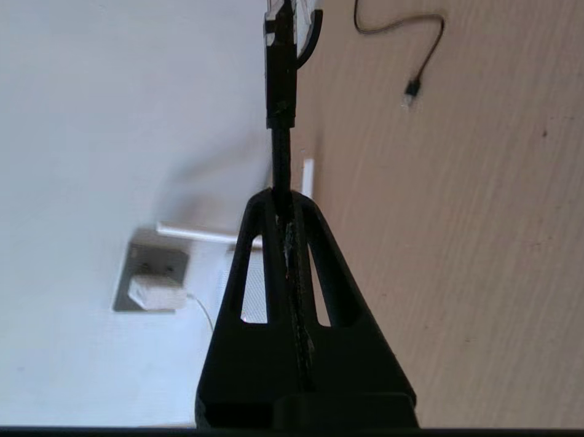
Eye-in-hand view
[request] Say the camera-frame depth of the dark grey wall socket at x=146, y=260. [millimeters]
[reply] 502 mm.
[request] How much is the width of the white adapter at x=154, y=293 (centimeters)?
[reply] 4.4 cm.
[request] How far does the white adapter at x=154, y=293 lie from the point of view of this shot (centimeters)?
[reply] 48.9 cm.
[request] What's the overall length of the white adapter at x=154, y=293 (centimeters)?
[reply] 7.2 cm.
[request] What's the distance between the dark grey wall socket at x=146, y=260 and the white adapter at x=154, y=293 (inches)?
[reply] 1.7 in.
